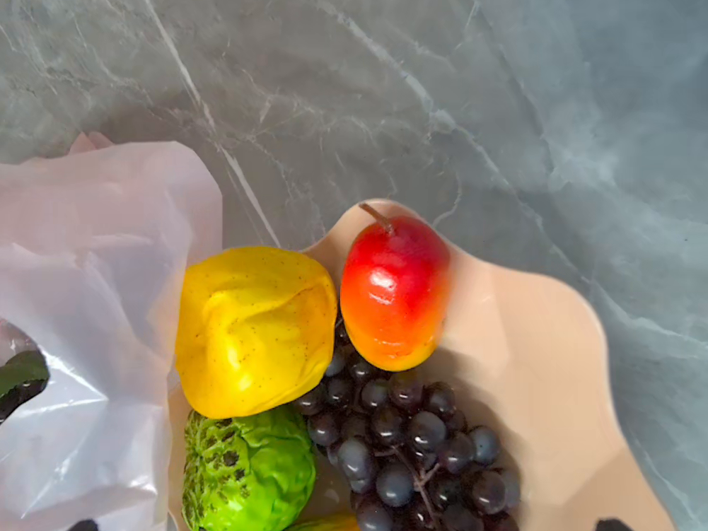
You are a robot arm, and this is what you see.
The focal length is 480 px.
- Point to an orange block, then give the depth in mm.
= orange block not visible
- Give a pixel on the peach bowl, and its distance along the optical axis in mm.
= <558, 377>, 215 mm
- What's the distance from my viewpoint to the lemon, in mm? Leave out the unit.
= 186
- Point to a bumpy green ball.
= <245, 476>
